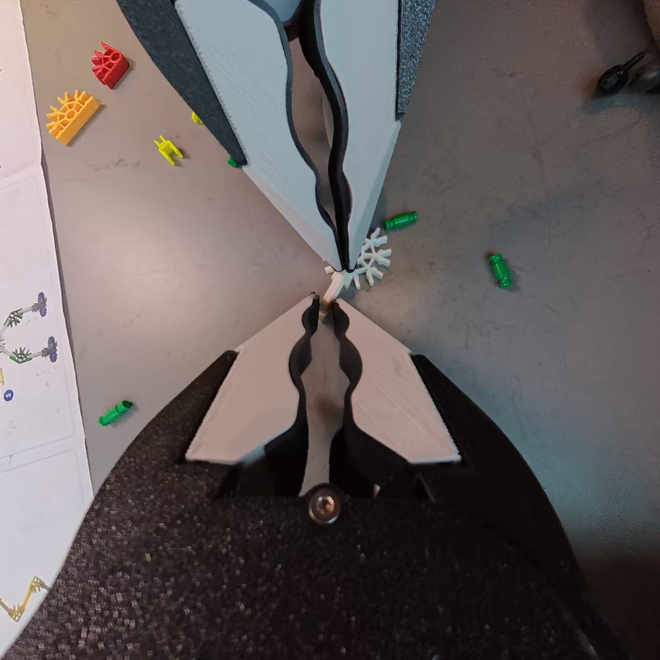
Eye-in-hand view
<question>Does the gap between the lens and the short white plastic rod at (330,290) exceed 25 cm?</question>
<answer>no</answer>
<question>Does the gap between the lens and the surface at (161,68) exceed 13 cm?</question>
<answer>no</answer>
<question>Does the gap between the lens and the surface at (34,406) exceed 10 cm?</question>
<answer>yes</answer>
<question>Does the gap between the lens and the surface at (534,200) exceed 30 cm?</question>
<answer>no</answer>
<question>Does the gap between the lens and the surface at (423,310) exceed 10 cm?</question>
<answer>yes</answer>
